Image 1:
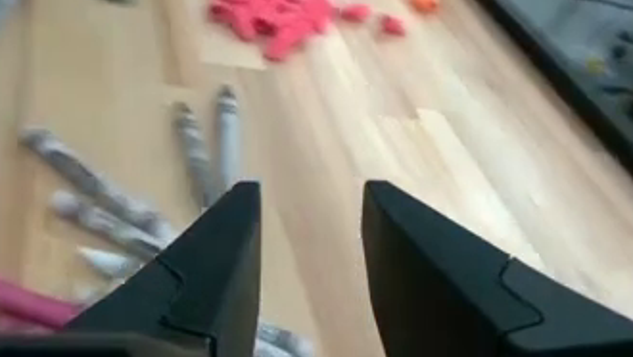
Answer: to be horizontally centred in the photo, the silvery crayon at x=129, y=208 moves right.
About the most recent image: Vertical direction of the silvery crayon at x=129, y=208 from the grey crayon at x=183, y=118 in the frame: down
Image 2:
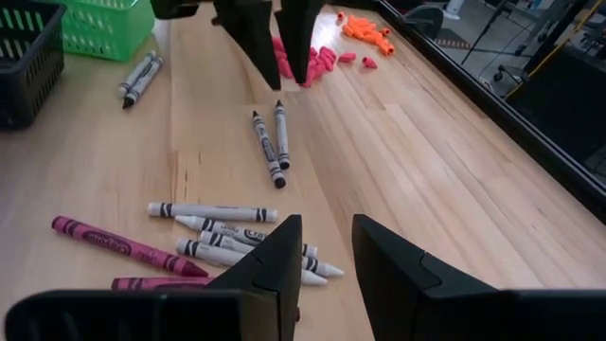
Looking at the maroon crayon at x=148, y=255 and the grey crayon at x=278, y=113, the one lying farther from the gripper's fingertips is the grey crayon.
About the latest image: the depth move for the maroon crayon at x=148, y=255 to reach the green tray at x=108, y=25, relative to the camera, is farther
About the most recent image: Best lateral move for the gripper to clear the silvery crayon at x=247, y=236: right.
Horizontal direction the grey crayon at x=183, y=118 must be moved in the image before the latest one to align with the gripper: right.
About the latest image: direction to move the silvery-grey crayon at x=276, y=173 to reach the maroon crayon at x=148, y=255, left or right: left
